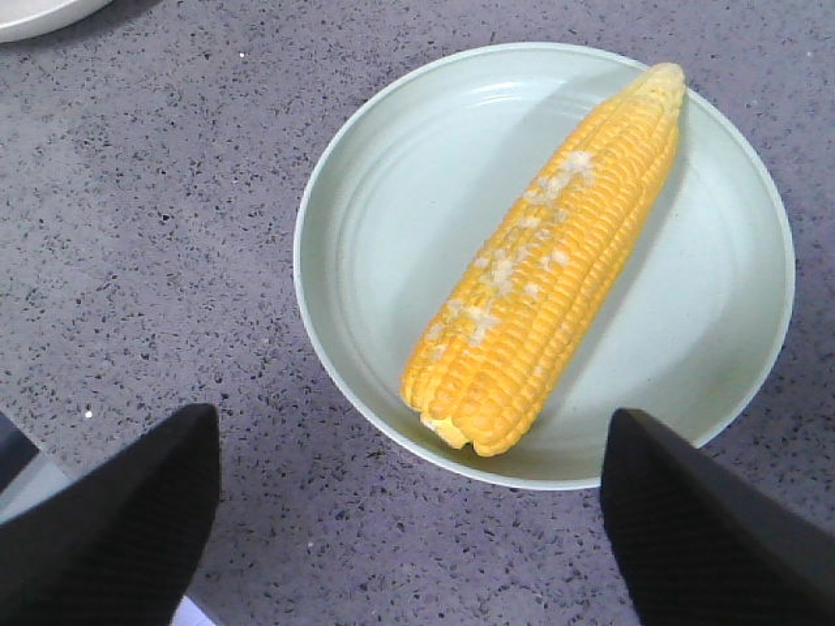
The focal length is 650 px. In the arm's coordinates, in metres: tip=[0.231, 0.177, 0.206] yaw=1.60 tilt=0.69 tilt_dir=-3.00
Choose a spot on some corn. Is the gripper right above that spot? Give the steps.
Corn: pixel (488, 359)
Spot straight below the gripper: (441, 478)
Gap right in the image ≈ 0.017 m
Gap up in the image ≈ 0.038 m
Image right, in the arm's axes = (cos(yaw), sin(yaw)) = (cos(1.60), sin(1.60)) = (-0.029, 1.000)
Image up, in the arm's axes = (-sin(yaw), cos(yaw)) = (-1.000, -0.029)
Move = gap right × image right + gap up × image up = 0.017 × (-0.029, 1.000) + 0.038 × (-1.000, -0.029) = (-0.038, 0.016) m
Goal = tip + move = (0.231, 0.177) + (-0.038, 0.016) = (0.193, 0.193) m
Length of the move = √((-0.038)² + 0.016²) = 0.041 m
Lined up (within 0.02 m)? 0.041 ≥ 0.02, so no
